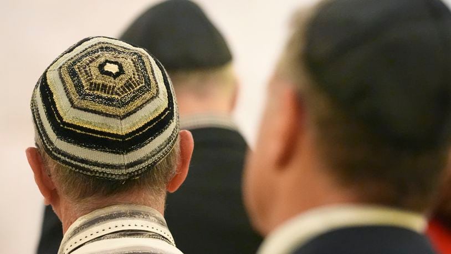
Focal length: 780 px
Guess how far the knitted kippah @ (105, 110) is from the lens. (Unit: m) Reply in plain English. The distance from the camera to the knitted kippah @ (105, 110) is 0.875 metres.
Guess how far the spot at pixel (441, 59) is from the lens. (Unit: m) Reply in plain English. The distance from the camera to the spot at pixel (441, 59) is 0.600 metres.
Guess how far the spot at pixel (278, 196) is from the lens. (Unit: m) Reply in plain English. The distance from the camera to the spot at pixel (278, 196) is 0.617 metres.
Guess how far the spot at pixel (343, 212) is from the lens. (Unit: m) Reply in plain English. The distance from the camera to the spot at pixel (343, 212) is 0.609 metres.
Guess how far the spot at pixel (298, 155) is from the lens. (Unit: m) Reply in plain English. The distance from the camera to the spot at pixel (298, 155) is 0.615 metres.
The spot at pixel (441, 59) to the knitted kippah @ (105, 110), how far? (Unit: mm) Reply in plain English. distance from the spot at pixel (441, 59) to the knitted kippah @ (105, 110) is roughly 408 millimetres
